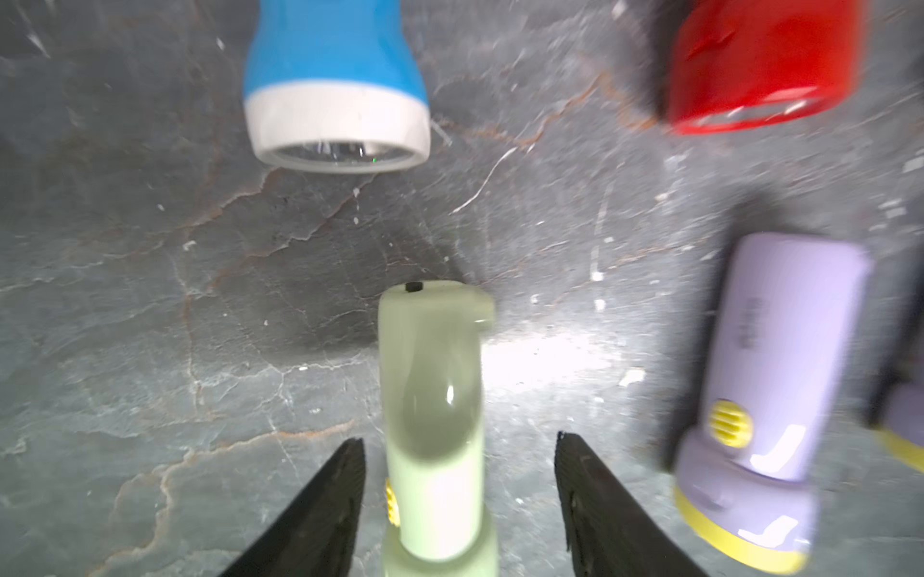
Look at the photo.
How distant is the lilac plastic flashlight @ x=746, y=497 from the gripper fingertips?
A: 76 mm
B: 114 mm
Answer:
B
